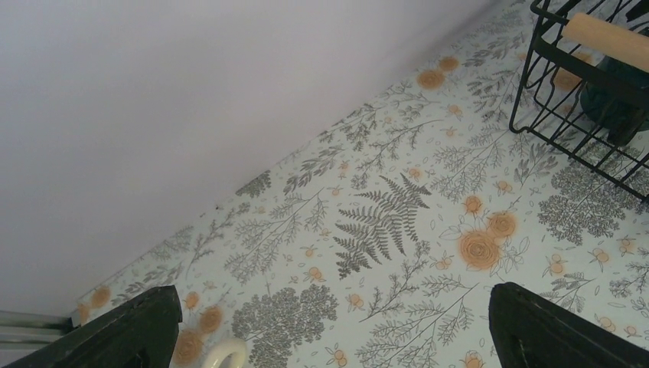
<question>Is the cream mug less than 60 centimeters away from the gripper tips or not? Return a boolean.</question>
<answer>True</answer>
